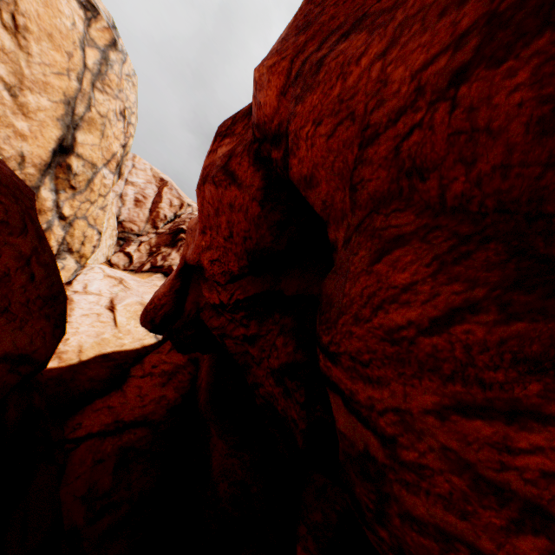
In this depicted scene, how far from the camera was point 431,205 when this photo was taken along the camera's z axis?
6.95 feet

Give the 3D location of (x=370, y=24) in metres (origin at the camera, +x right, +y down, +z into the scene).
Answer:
(0.88, -2.38, 2.62)

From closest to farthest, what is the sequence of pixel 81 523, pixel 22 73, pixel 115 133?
pixel 81 523
pixel 22 73
pixel 115 133

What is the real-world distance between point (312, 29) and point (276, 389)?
546cm

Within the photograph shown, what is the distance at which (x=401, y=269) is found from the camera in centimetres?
213

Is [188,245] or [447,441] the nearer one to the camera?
[447,441]

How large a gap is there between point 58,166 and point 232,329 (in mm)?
15373

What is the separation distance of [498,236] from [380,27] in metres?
2.16

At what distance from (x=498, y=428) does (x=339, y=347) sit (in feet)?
4.03

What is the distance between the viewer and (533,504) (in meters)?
1.52

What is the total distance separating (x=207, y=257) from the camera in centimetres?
748

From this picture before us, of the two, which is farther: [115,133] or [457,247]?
[115,133]

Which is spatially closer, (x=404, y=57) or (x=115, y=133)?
(x=404, y=57)

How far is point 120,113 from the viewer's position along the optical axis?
18.9 meters

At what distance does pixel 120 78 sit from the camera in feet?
58.6

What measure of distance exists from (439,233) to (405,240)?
0.23m

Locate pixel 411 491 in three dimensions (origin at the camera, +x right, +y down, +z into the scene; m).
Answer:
(0.97, 1.55, 2.02)

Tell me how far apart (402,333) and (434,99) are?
1603 mm

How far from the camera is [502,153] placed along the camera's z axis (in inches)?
61.4

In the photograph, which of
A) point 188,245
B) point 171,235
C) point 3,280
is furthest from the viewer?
point 171,235

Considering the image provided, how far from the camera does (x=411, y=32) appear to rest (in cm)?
204

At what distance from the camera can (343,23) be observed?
2848 millimetres

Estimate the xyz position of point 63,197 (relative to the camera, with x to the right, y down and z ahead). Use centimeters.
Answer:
(-1249, -469, 1622)
